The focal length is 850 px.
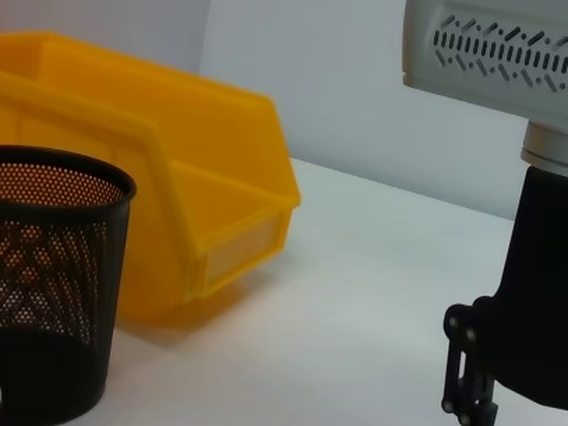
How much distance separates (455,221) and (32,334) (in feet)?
1.71

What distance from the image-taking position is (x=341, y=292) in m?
0.59

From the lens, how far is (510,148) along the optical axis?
84.9 centimetres

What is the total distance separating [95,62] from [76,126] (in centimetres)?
15.3

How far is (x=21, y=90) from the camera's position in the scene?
18.24 inches

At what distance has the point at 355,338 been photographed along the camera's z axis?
527mm

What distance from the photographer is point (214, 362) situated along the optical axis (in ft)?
1.52

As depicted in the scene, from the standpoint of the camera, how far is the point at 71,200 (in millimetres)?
415

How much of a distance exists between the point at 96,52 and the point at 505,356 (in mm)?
382

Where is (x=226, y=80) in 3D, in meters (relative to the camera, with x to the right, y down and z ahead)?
(-0.063, -0.146, 0.937)

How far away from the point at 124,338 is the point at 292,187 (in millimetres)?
156

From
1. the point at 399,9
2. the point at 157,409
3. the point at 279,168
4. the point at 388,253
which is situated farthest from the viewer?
the point at 399,9

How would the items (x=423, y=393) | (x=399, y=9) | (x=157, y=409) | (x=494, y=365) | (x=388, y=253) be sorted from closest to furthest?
(x=494, y=365) < (x=157, y=409) < (x=423, y=393) < (x=388, y=253) < (x=399, y=9)

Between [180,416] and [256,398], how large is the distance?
0.04 m

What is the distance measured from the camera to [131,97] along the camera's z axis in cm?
58.9

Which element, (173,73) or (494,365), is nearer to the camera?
(494,365)

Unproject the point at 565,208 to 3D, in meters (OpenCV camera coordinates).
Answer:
(0.100, -0.001, 0.300)

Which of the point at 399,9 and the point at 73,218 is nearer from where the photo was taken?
the point at 73,218

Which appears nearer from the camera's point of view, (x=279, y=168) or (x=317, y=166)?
(x=279, y=168)

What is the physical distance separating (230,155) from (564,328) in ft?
1.00

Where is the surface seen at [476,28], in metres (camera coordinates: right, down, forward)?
(0.067, -0.064, 0.294)

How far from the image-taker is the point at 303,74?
90.7 cm

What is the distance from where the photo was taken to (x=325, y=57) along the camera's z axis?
2.931ft
